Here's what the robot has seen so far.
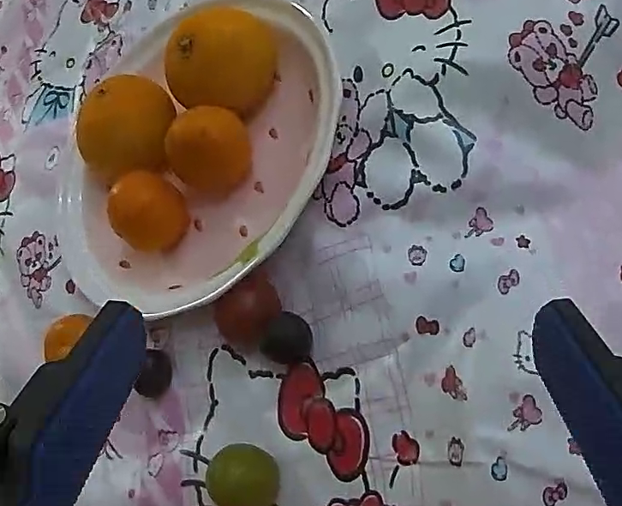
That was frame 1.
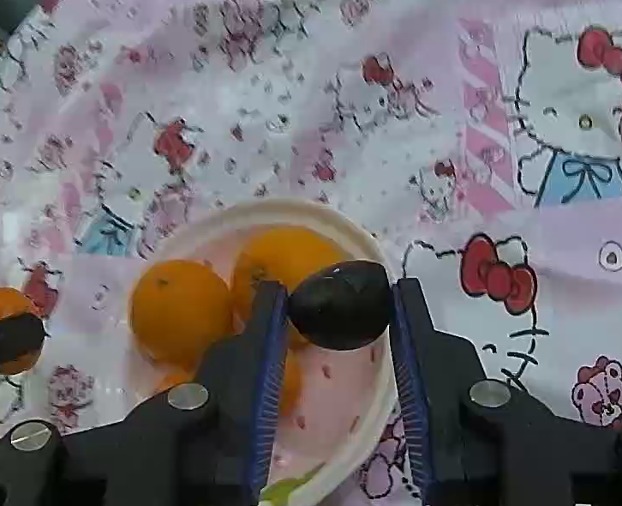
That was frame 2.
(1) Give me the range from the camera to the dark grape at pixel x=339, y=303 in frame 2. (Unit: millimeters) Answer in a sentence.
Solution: The dark grape at pixel x=339, y=303 in frame 2 sits about 125 mm away.
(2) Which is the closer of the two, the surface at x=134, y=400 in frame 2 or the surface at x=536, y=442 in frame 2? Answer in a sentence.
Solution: The surface at x=536, y=442 in frame 2 is nearer the lens.
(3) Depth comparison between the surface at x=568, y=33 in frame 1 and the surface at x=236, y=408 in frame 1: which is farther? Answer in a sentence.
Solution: That would be the surface at x=236, y=408 in frame 1.
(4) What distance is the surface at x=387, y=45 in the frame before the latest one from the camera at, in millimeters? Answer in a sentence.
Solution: Its depth is about 245 mm.
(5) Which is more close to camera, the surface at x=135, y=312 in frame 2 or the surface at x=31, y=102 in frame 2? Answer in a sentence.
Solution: The surface at x=135, y=312 in frame 2 sits closer.
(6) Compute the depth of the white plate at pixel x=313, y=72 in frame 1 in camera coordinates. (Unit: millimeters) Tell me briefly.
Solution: Maybe 258 mm.
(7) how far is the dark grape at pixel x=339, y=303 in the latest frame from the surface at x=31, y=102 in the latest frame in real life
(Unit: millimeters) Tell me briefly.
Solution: About 487 mm.
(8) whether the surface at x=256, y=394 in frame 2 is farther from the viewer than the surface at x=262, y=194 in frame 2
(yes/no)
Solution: no
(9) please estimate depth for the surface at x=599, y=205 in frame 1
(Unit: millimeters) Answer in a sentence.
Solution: It's 186 mm away.
